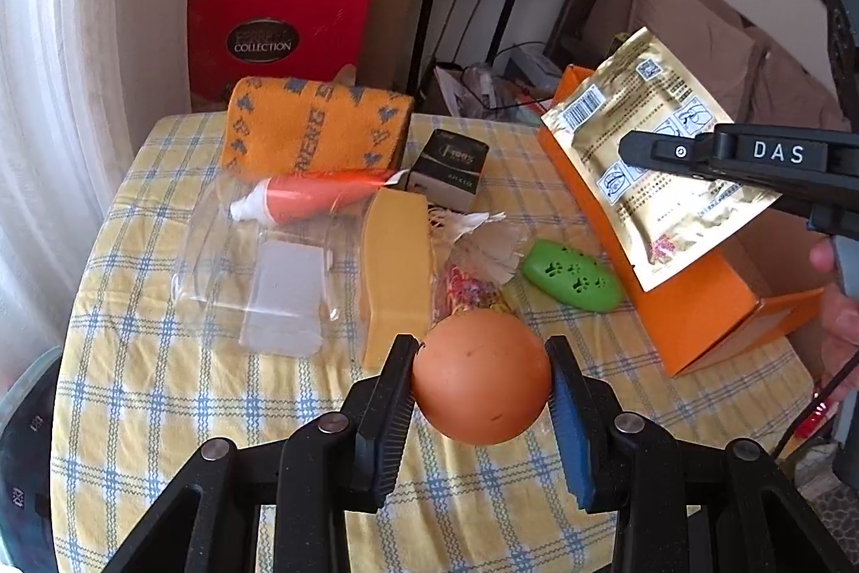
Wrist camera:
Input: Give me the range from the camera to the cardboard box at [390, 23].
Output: Approx. 64.4 cm
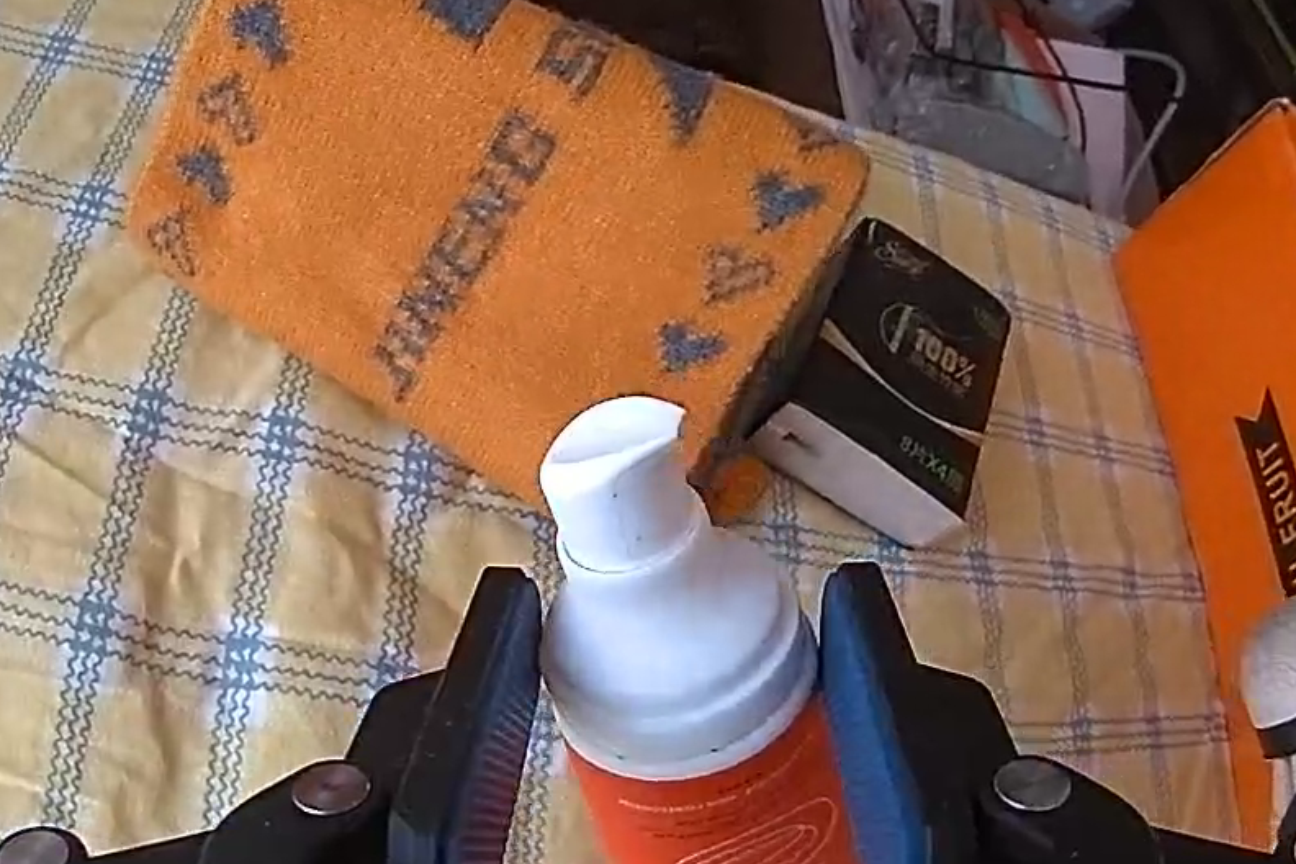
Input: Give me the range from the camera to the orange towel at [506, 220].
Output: Approx. 18.3 cm
